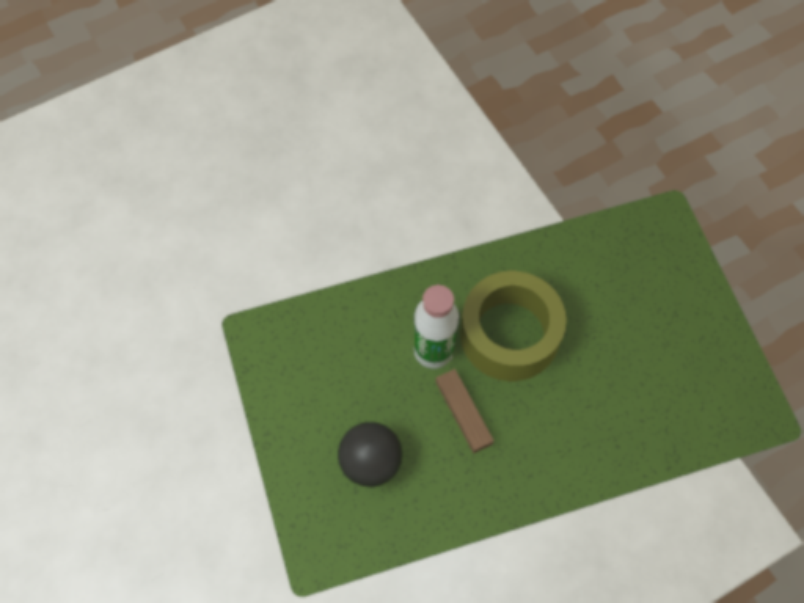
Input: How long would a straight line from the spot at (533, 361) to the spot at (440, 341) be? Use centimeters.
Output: approximately 10.2 cm
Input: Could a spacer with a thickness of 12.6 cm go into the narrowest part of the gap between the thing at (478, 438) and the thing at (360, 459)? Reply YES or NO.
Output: NO
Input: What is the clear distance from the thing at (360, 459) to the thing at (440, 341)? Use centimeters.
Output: approximately 9.1 cm
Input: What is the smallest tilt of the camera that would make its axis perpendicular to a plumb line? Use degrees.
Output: approximately 65°
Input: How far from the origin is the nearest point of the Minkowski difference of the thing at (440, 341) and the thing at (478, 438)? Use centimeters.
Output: approximately 1.3 cm
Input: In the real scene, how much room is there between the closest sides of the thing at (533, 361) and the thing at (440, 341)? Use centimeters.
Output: approximately 0.9 cm
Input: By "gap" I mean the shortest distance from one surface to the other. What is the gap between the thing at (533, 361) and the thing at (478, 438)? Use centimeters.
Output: approximately 2.3 cm
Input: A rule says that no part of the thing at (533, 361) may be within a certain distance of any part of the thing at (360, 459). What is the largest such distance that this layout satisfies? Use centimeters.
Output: approximately 12.3 cm
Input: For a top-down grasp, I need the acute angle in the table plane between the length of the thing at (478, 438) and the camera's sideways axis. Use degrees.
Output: approximately 64°
